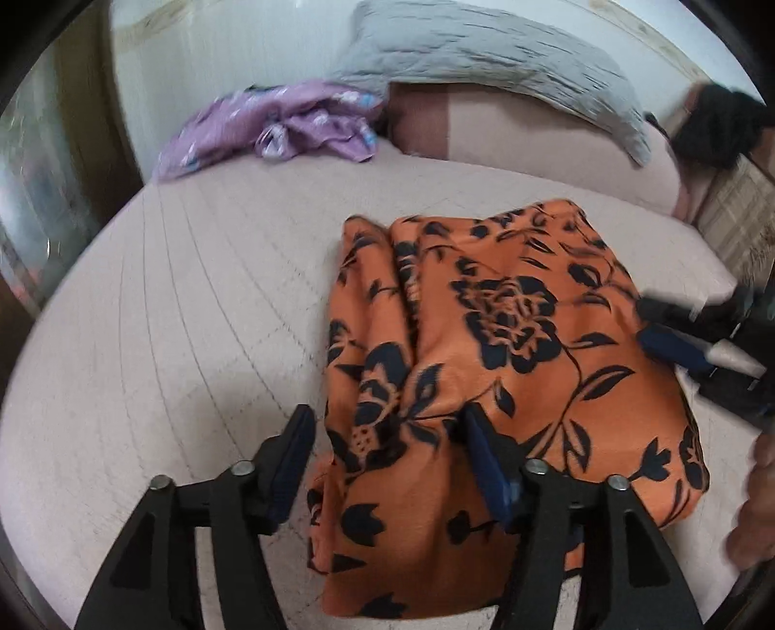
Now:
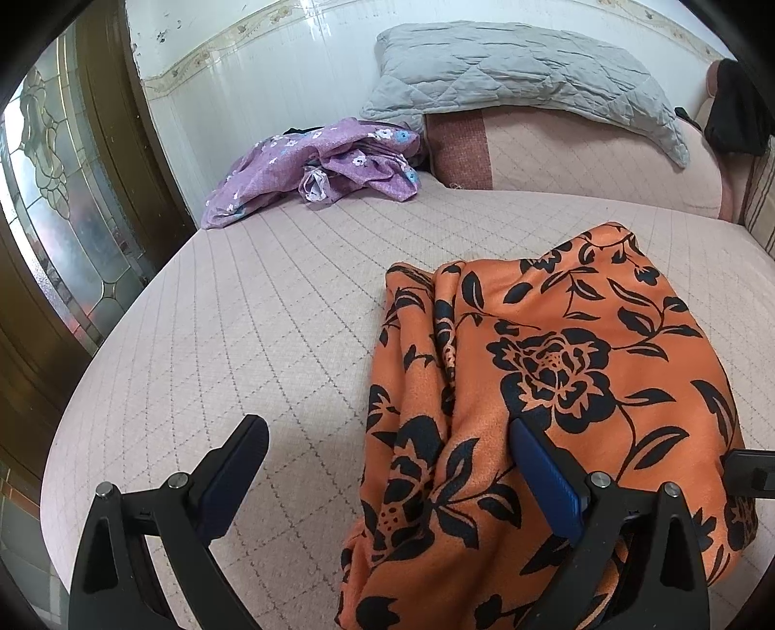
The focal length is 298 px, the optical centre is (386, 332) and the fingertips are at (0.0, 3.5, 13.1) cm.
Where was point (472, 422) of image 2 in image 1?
[437, 350]
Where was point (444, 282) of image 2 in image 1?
[404, 230]
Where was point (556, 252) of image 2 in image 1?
[510, 215]
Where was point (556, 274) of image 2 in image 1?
[510, 230]
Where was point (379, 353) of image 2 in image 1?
[336, 294]
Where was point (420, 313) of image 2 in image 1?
[381, 253]
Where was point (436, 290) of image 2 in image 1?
[393, 239]
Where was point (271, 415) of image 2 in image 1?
[225, 360]
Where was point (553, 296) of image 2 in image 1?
[508, 247]
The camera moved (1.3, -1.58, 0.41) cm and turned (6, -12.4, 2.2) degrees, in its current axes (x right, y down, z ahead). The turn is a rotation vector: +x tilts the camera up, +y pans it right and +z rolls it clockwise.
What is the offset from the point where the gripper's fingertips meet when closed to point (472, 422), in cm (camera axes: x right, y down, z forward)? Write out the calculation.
Same point in image 1: (437, 350)
Lens distortion: too large to triangulate
Estimated depth ≈ 10.2 cm
Right of the camera ≈ 3.1 cm
Down from the camera ≈ 3.3 cm
Offset = (right, down, depth) - fingertips = (3.1, 3.3, 10.2) - (0.0, 3.5, 13.1) = (3.1, -0.2, -2.9) cm
If I closed now, would that point be between the fingertips? maybe
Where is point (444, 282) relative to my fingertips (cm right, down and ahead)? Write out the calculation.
Same point in image 1: (404, 230)
Lens distortion: too large to triangulate
Estimated depth ≈ 17.5 cm
Right of the camera = (x - centre x) * depth / focal length = (444 - 386) * 17.5 / 298 = 3.4 cm
Down from the camera = (y - centre y) * depth / focal length = (282 - 332) * 17.5 / 298 = -2.9 cm
Offset = (right, down, depth) - fingertips = (3.4, -2.9, 17.5) - (0.0, 3.5, 13.1) = (3.4, -6.4, 4.4) cm
If I closed now, would that point be between the fingertips? no
